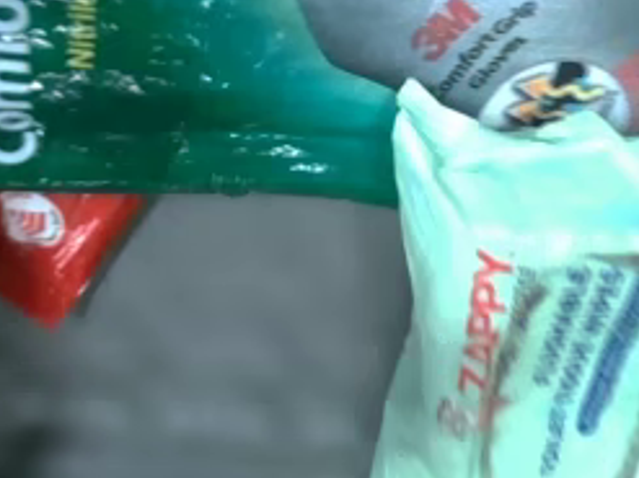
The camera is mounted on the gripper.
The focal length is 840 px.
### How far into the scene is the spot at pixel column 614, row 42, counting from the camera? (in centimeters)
15.2 cm

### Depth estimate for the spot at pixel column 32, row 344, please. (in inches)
7.9 in

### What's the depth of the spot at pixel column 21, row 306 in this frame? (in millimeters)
183 mm

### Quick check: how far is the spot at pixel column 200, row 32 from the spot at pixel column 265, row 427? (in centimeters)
10.9 cm

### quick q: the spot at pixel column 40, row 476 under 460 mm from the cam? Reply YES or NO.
YES

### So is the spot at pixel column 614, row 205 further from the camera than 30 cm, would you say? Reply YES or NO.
NO

